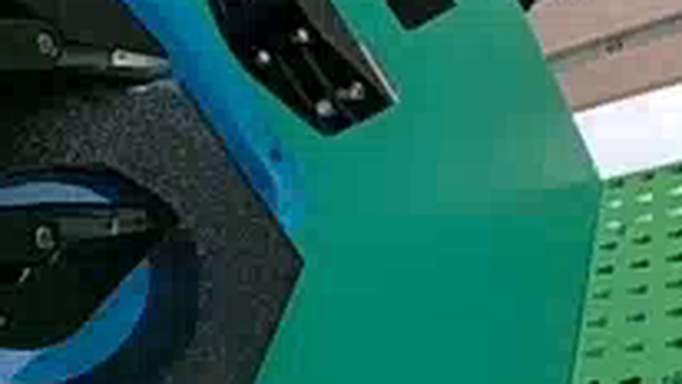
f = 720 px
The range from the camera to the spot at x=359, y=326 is 54.5 centimeters.
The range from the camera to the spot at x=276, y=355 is 47.5 centimeters.
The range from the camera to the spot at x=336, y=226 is 54.8 centimeters.
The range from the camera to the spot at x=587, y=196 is 103.7 centimeters.
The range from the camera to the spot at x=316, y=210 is 53.4 centimeters.
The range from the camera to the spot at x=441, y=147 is 71.1 centimeters.
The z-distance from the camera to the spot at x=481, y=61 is 83.5 centimeters.
